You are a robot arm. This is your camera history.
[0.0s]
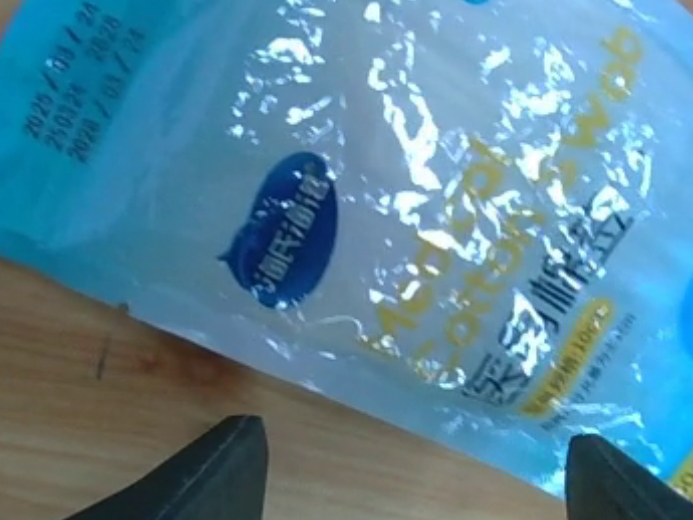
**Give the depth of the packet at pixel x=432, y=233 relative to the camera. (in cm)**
About 13.9 cm

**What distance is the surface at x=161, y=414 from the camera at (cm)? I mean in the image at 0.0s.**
About 14.6 cm

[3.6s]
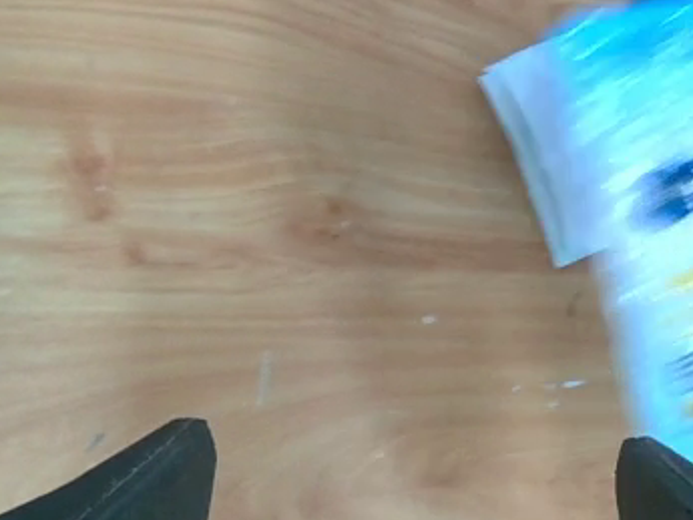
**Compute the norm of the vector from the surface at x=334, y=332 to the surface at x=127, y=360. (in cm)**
About 7.8 cm

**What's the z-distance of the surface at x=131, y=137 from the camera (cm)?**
About 33.4 cm

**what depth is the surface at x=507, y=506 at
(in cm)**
About 34.9 cm

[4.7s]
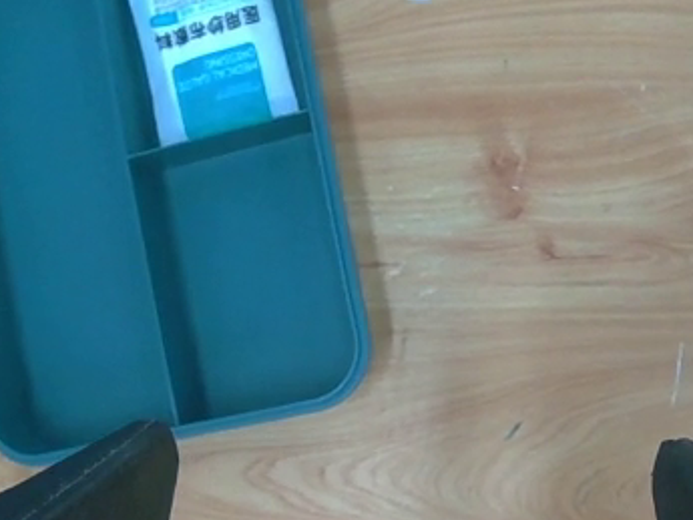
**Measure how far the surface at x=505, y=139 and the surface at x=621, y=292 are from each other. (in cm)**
About 7.3 cm

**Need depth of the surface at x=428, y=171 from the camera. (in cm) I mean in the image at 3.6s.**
About 36.0 cm

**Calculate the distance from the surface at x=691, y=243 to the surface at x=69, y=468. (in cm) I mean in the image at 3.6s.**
About 22.6 cm

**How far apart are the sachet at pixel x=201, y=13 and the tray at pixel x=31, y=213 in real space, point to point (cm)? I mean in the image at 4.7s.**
About 10.9 cm

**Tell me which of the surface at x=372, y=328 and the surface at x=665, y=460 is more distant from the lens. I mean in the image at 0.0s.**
The surface at x=665, y=460

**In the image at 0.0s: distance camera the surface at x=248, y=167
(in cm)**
About 13.1 cm

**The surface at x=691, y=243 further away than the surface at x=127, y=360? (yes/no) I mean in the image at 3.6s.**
No

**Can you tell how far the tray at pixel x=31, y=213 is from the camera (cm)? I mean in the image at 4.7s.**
About 37.4 cm

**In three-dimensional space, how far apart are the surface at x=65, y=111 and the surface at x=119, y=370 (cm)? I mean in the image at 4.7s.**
About 11.0 cm

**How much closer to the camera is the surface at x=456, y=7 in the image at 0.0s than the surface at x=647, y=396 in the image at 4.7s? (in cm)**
17.7 cm

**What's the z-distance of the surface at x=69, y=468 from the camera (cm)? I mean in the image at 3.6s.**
About 31.3 cm

